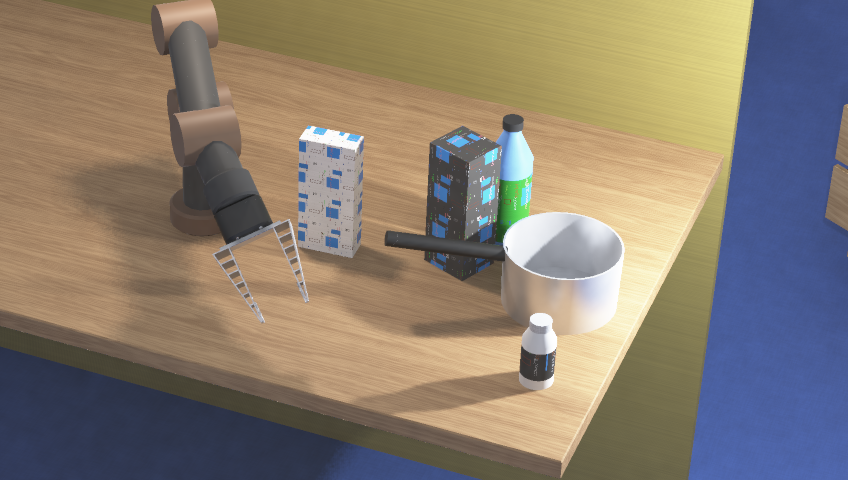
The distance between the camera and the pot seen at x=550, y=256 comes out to 11 ft.
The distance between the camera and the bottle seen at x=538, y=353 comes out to 10 ft.
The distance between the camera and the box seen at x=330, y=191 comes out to 10 ft.
